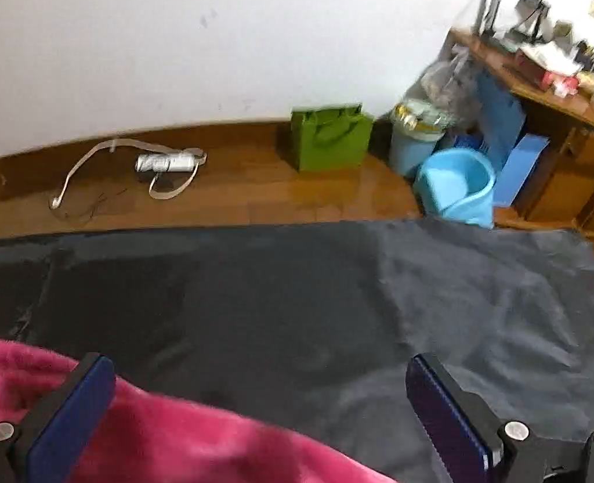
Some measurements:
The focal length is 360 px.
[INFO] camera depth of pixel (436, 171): 1.30 m
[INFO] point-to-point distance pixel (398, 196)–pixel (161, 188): 0.95 m
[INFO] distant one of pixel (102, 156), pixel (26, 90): pixel (102, 156)
